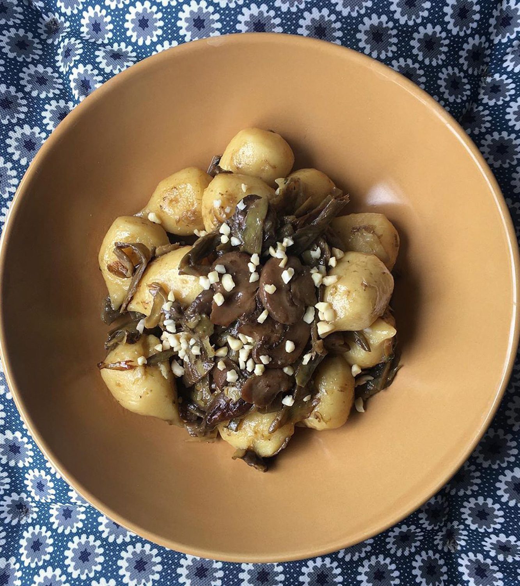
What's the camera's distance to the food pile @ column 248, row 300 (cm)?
34.6 cm

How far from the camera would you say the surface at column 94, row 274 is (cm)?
39.0 cm

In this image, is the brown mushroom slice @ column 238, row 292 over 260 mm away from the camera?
yes

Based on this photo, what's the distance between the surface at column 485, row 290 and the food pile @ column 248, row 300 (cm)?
10.6 cm

